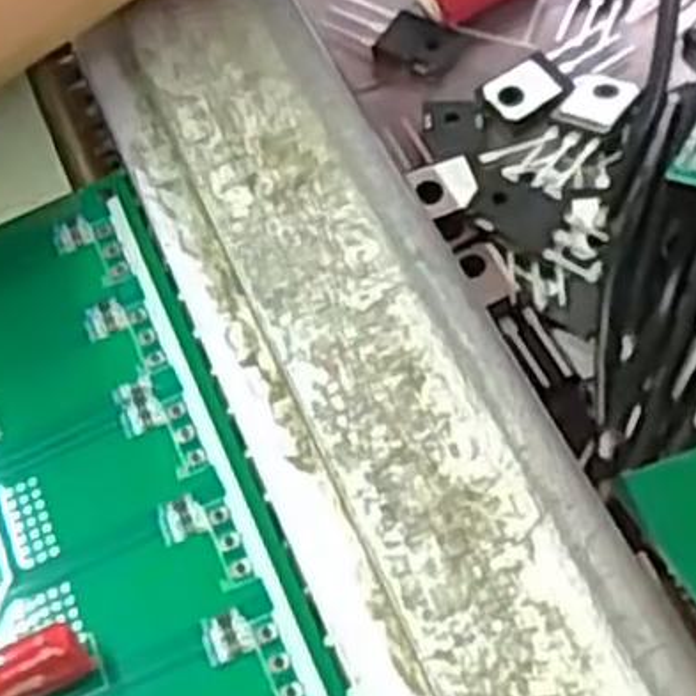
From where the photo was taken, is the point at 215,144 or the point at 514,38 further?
the point at 514,38

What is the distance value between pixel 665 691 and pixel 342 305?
8.6 centimetres

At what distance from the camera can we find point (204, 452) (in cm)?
24.2

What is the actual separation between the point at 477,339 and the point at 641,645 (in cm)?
5.9

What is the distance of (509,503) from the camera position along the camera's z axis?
21.6 cm

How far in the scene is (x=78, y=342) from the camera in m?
0.256

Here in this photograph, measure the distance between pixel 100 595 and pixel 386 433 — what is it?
0.060 m

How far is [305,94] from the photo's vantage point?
0.260m

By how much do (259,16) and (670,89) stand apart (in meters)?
0.109

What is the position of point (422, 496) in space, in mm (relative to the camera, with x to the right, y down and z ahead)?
(12, 25, 219)

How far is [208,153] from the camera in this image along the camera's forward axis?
0.847 ft

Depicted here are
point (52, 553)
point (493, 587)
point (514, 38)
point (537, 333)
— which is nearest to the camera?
point (493, 587)

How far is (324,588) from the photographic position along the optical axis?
0.221 meters

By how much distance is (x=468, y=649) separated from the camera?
20.6cm

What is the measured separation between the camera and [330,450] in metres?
0.225

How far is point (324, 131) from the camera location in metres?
0.256

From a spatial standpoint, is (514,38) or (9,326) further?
(514,38)

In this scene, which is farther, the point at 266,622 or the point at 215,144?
the point at 215,144

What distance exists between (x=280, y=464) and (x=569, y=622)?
0.190 feet

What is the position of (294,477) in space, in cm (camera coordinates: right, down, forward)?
(-1.0, 2.3, 23.0)

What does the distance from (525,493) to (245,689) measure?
59mm

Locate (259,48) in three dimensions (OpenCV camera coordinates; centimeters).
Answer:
(-1.9, -6.5, 26.8)

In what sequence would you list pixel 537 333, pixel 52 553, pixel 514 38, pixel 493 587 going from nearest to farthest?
1. pixel 493 587
2. pixel 52 553
3. pixel 537 333
4. pixel 514 38
